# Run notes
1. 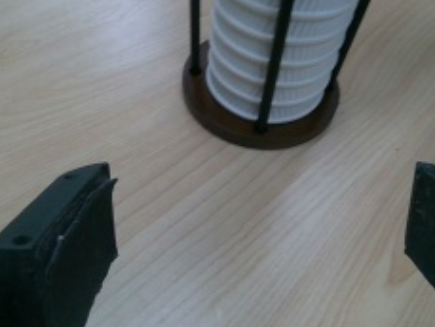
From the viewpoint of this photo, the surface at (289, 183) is 24.5cm away.
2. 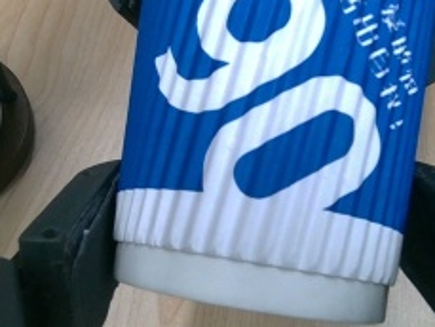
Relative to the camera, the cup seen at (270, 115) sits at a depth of 6.2cm.
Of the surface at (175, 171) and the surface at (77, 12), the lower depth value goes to the surface at (175, 171).
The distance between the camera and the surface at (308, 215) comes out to 6.3cm.
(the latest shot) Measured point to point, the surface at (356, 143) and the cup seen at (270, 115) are 1.4cm apart.
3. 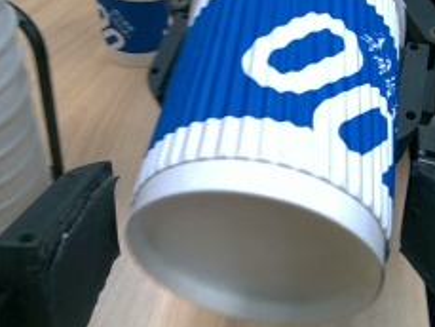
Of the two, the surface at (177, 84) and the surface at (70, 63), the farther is the surface at (70, 63).
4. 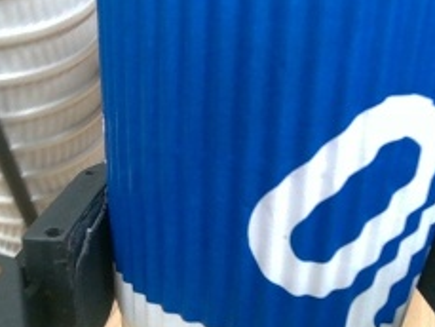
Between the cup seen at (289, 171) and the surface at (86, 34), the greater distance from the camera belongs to the surface at (86, 34).
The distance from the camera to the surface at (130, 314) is 7.6cm.
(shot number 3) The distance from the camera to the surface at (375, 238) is 8.4cm.
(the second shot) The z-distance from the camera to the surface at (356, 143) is 6.3cm.
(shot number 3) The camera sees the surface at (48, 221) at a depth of 7.4cm.
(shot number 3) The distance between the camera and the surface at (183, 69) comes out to 9.0cm.
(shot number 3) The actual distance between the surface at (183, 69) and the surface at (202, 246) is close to 4.0cm.
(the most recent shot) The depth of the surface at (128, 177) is 6.5cm.
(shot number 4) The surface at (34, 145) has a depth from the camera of 15.3cm.
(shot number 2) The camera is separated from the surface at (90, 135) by 21.2cm.
